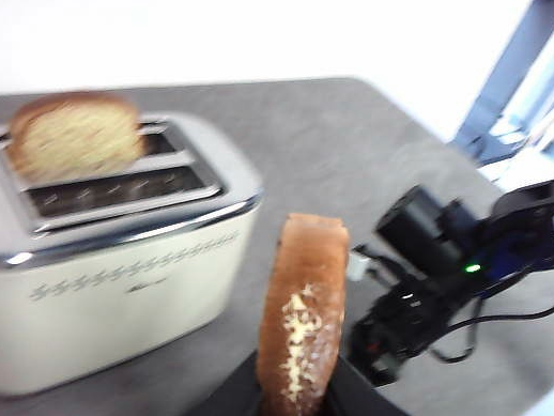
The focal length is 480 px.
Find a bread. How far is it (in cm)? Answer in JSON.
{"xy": [77, 135], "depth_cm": 37.7}
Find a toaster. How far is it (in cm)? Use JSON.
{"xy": [75, 276], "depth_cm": 35.1}
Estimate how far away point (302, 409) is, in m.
0.097
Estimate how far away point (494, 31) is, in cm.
143.6
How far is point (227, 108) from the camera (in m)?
0.904
